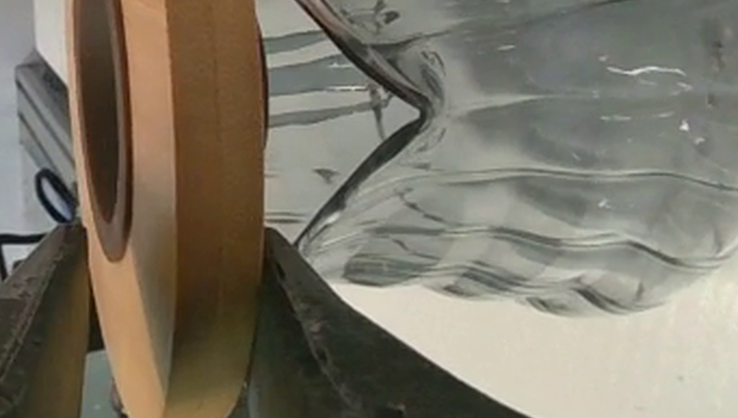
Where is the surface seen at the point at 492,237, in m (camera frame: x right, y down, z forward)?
(0.020, 0.004, 0.166)

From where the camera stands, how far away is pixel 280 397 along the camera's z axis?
101mm

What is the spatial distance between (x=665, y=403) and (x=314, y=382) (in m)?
0.149

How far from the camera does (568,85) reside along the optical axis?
153mm

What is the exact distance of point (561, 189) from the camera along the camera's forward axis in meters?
0.161

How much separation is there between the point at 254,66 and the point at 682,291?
0.126m

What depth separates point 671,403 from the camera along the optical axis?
0.216m

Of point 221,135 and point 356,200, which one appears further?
point 356,200

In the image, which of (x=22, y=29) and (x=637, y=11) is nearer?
(x=637, y=11)

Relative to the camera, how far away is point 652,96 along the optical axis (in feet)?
0.520

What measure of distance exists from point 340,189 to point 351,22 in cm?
2.5

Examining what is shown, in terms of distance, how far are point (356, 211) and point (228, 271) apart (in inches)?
1.52

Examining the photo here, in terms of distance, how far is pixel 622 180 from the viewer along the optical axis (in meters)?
0.164

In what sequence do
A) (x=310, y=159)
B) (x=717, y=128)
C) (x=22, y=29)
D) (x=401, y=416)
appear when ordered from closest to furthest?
(x=401, y=416) < (x=310, y=159) < (x=717, y=128) < (x=22, y=29)

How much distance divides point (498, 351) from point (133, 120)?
158 millimetres

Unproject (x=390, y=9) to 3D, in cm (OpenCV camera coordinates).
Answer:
(0.3, -2.9, 14.0)

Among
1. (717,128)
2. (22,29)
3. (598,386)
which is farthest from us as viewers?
(22,29)

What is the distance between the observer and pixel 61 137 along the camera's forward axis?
0.665 metres

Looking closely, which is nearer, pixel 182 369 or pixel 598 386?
pixel 182 369

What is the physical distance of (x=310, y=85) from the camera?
13.6cm

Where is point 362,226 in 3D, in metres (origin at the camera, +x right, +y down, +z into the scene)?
(-0.002, 0.003, 0.154)

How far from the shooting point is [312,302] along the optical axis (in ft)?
0.355
